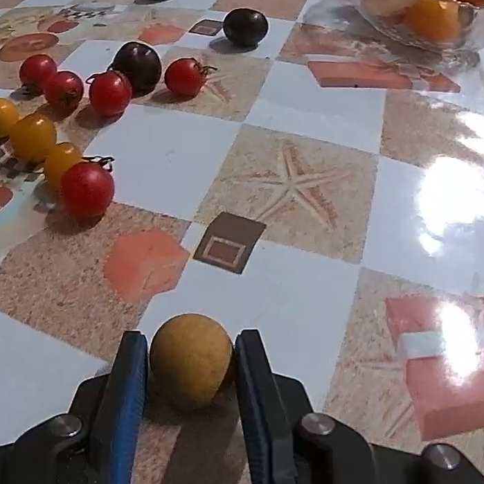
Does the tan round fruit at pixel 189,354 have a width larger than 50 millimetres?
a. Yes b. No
b.
